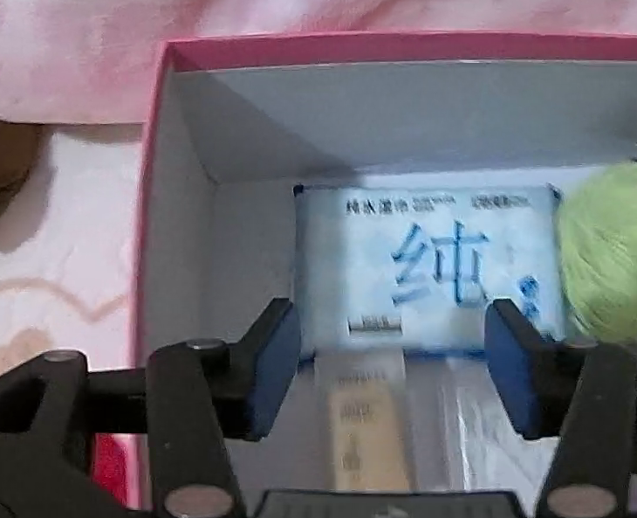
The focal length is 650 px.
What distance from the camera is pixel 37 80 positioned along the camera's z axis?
23.9 centimetres

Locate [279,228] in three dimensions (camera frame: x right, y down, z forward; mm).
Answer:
(-18, -14, 298)

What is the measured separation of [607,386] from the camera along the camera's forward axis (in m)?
0.088

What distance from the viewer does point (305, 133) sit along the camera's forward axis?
0.265 meters

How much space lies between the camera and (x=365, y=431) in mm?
239

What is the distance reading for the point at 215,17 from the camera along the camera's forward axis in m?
0.234

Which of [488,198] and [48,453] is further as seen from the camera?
[488,198]

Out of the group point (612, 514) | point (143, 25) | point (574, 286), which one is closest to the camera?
point (612, 514)

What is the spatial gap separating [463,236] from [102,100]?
0.166 meters

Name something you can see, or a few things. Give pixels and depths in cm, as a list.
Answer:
- narrow beige flat packet (367, 436): 23.8 cm
- large blue character (414, 274): 27.6 cm

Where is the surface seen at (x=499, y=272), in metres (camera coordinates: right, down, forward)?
(0.077, 0.007, 0.274)

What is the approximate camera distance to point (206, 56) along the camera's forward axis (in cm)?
21.3

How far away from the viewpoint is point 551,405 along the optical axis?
0.102 meters

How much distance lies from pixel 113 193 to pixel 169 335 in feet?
0.384

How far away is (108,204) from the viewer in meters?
0.300

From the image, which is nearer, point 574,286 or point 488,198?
point 574,286

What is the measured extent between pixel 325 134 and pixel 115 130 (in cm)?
11.7

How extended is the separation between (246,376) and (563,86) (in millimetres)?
185
